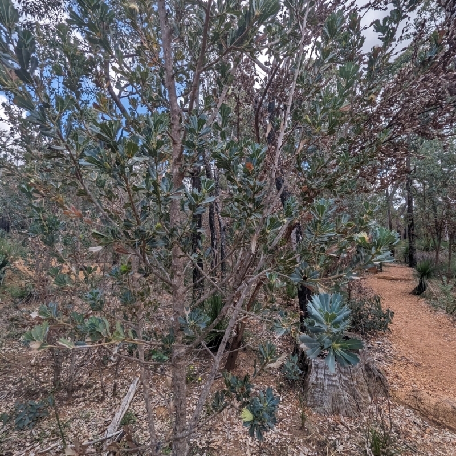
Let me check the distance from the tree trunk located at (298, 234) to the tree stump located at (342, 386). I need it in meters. 1.28 m
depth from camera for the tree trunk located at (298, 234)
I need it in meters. 2.88 m
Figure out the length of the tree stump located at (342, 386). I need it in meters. 0.57 m
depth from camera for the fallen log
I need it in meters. 2.02 m
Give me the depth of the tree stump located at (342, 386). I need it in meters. 2.11 m
